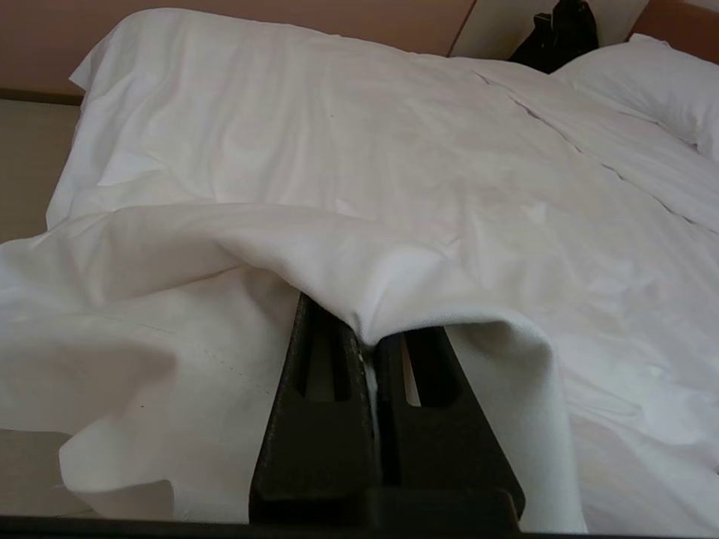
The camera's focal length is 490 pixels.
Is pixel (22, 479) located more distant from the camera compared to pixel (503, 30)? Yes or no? no
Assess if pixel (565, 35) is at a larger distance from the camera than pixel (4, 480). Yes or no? yes
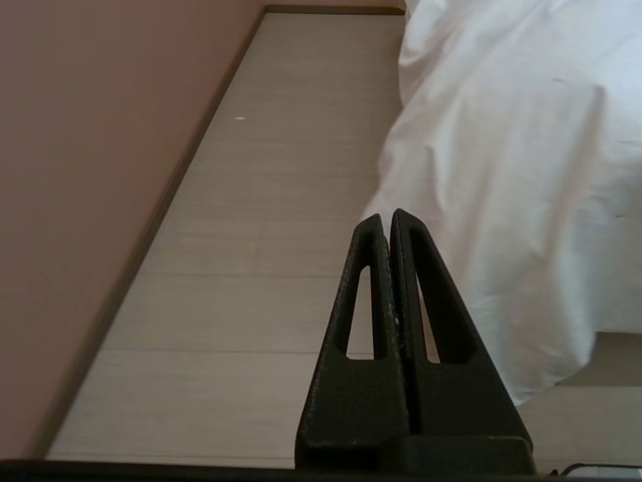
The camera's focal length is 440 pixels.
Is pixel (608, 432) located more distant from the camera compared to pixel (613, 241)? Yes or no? yes
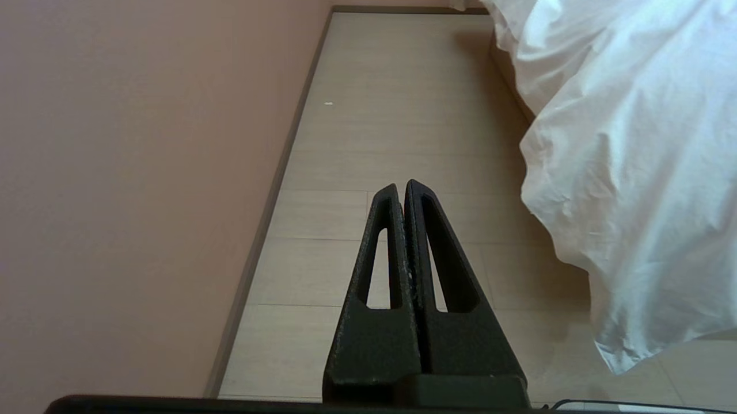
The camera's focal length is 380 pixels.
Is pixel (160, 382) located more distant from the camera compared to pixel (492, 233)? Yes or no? no
